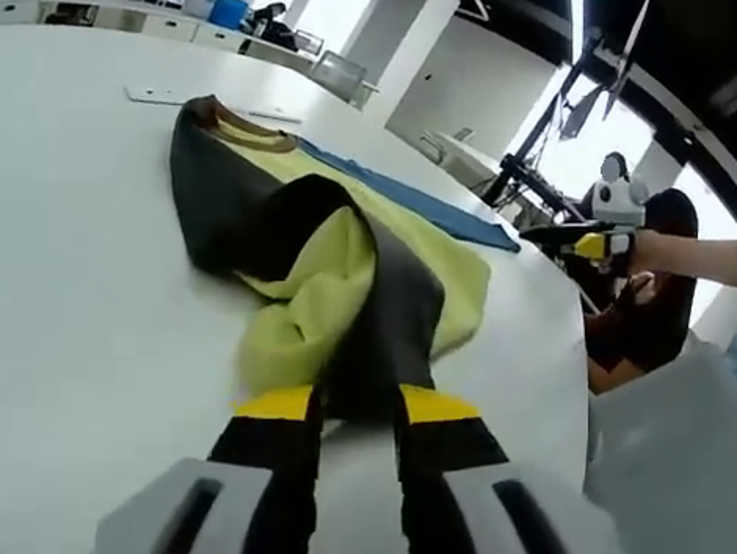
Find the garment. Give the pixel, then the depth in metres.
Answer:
(322, 248), 0.164 metres

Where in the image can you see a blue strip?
[416, 201]

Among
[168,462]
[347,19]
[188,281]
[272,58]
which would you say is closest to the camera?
[168,462]

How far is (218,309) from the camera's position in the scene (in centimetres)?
15.4

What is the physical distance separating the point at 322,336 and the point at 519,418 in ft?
0.566

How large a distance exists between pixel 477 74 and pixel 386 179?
4874mm

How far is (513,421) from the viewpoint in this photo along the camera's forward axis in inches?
8.11

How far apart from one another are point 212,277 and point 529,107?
198.82 inches

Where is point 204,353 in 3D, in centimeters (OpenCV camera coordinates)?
(-7.2, 3.6, 13.2)

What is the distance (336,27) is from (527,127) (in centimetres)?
351.4

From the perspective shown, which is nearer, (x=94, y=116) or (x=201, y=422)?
(x=201, y=422)

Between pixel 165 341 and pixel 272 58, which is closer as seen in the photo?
pixel 165 341

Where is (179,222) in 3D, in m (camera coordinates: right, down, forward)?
(-0.119, -0.033, 0.182)

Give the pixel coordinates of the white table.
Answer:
[10,240]

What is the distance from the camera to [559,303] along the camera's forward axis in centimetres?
48.7

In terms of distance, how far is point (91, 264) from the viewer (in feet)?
0.400

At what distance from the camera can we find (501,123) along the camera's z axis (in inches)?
163.29

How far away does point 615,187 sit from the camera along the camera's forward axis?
1.132ft

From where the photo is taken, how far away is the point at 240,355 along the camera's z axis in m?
0.142

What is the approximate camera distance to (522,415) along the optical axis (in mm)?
216
